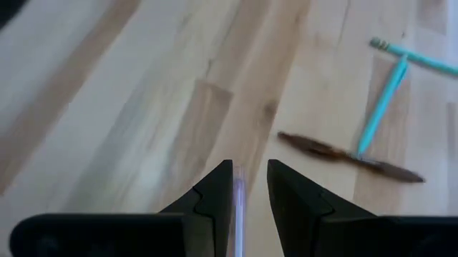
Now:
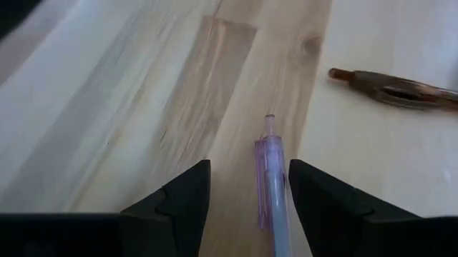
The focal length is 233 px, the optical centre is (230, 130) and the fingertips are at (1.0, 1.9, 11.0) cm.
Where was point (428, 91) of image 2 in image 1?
[335, 151]
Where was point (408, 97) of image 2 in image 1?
[324, 154]
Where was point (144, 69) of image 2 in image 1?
[154, 122]
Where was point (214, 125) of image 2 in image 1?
[202, 165]
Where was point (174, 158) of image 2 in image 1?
[176, 186]
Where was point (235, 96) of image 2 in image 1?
[216, 144]
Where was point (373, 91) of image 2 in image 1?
[304, 150]
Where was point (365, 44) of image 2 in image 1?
[305, 112]
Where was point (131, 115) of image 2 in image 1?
[146, 156]
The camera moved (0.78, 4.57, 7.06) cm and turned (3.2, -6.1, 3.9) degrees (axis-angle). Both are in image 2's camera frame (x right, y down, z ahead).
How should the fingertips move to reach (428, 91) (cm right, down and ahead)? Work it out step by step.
Match in image 1: (335, 151)
Lens distortion: small
With the camera's turn undone = (335, 151) rotated by (-3.2, 6.1, -3.9) degrees = (369, 157)
Disparity in y = 157 - 91 = 66 px
Pixels from centre = 157 - 130 = 27 px
Depth = (focal length * move down - pixels from centre * move ahead) / disparity = (233 * 4.57 - 27 * 7.06) / 66 = (1064.81 - 190.62) / 66 = 874.19 / 66 = 13.2 cm
Right of the camera: about 11.4 cm
Down from the camera: about -2.3 cm
Offset = (right, down, depth) - fingertips = (11.4, -2.3, 13.2) - (1.0, 1.9, 11.0) = (10.4, -4.2, 2.2) cm
Between the fingers? no
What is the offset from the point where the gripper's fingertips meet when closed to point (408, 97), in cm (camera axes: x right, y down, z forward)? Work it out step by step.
Match in image 1: (324, 154)
Lens distortion: small
With the camera's turn undone = (324, 154) rotated by (-3.2, 6.1, -3.9) degrees = (357, 161)
Disparity in y = 161 - 97 = 64 px
Pixels from centre = 161 - 130 = 31 px
Depth = (focal length * move down - pixels from centre * move ahead) / disparity = (233 * 4.57 - 31 * 7.06) / 64 = (1064.81 - 218.86) / 64 = 845.95 / 64 = 13.2 cm
Right of the camera: about 10.3 cm
Down from the camera: about -1.9 cm
Offset = (right, down, depth) - fingertips = (10.3, -1.9, 13.2) - (1.0, 1.9, 11.0) = (9.3, -3.8, 2.2) cm
Between the fingers? no
